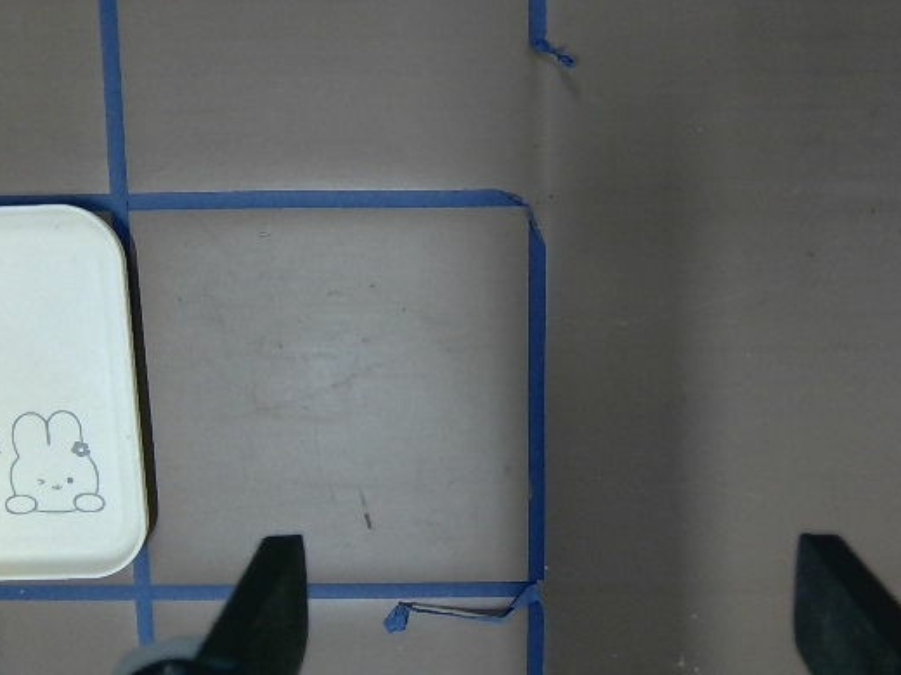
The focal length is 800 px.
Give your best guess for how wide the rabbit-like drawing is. About 4.7 centimeters
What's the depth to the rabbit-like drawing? About 48.1 centimeters
